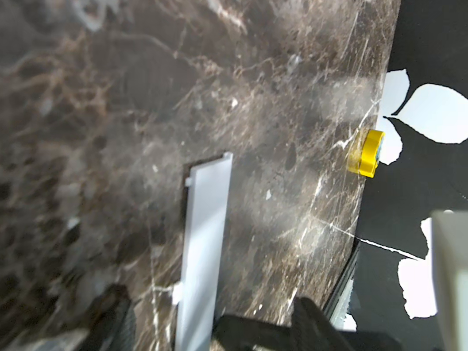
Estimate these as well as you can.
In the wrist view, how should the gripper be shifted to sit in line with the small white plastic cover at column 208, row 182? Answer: right: 0.0 centimetres; up: 2.3 centimetres
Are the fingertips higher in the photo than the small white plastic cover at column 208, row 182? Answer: no
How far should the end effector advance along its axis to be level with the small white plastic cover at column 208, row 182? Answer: about 3.5 centimetres
